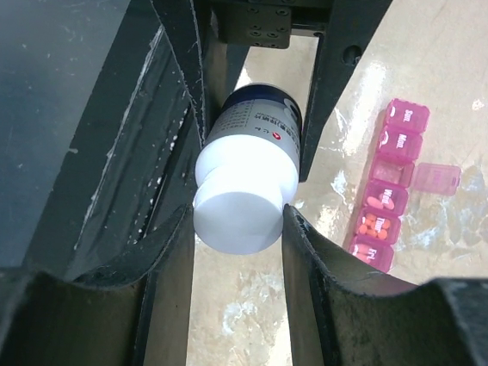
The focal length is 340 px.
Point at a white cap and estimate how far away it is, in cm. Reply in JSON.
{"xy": [238, 201], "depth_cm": 13.5}
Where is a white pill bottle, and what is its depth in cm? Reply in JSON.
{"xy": [248, 160], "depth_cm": 14.8}
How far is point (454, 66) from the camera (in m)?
0.358
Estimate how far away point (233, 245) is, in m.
0.146
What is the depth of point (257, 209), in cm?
13.7
